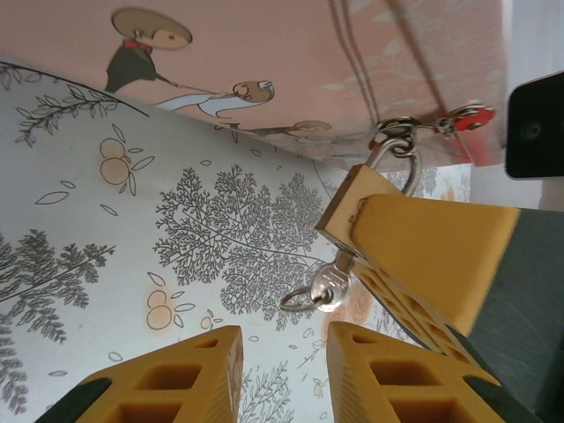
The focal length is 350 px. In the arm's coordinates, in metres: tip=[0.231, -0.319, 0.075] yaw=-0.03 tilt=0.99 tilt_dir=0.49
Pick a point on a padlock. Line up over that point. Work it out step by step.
Padlock: pixel (345, 204)
Going straight down, the gripper lands at: (149, 302)
Gap right in the picture: about 0.021 m
Gap up in the picture: about 0.036 m
Picture right, in the arm's axes = (cos(yaw), sin(yaw)) = (cos(-0.03), sin(-0.03)) = (1.000, -0.030)
Picture up, in the arm's axes = (-sin(yaw), cos(yaw)) = (0.030, 1.000)
Move = gap right * picture right + gap up * picture up = 0.021 * (1.000, -0.030) + 0.036 * (0.030, 1.000) = (0.022, 0.035) m
Target = tip + move = (0.231, -0.319) + (0.022, 0.035) = (0.253, -0.284) m
Length of the move = sqrt(0.022^2 + 0.035^2) = 0.041 m
Lined up before the move (within 0.02 m)? 0.041 >= 0.02, so no
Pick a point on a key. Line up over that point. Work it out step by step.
Key: pixel (330, 284)
Going straight down, the gripper lands at: (149, 302)
Gap right in the picture: about 0.022 m
Gap up in the picture: about 0.012 m
Picture right, in the arm's axes = (cos(yaw), sin(yaw)) = (cos(-0.03), sin(-0.03)) = (1.000, -0.030)
Picture up, in the arm's axes = (-sin(yaw), cos(yaw)) = (0.030, 1.000)
Move = gap right * picture right + gap up * picture up = 0.022 * (1.000, -0.030) + 0.012 * (0.030, 1.000) = (0.022, 0.011) m
Target = tip + move = (0.231, -0.319) + (0.022, 0.011) = (0.253, -0.308) m
Length of the move = sqrt(0.022^2 + 0.011^2) = 0.025 m
Lined up before the move (within 0.02 m)? 0.025 >= 0.02, so no
